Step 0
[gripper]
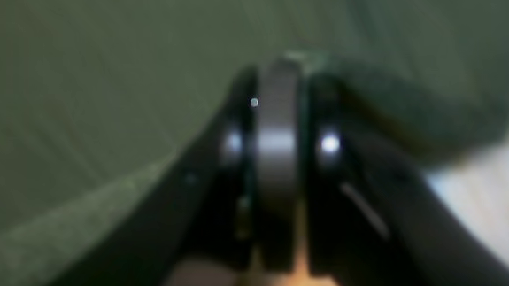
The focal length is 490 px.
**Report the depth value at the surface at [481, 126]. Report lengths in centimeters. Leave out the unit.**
16.2

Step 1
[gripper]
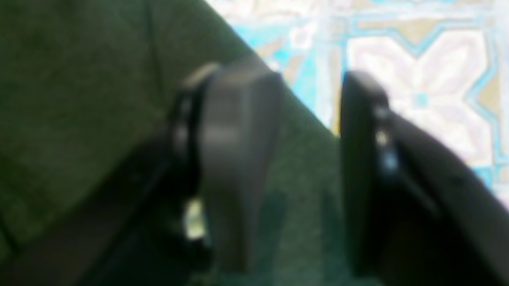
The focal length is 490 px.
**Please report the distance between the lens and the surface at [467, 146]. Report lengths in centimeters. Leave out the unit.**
21.6

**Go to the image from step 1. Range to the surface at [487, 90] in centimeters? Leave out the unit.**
21.9

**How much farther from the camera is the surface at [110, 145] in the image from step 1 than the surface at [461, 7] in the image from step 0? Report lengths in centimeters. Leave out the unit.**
5.5

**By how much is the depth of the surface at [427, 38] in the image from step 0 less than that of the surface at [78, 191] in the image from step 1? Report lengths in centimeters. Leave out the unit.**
4.7

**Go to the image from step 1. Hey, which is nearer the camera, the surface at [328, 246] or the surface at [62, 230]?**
surface at [62, 230]

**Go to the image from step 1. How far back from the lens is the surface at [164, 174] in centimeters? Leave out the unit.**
8.6

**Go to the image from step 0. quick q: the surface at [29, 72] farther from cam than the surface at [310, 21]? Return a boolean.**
true

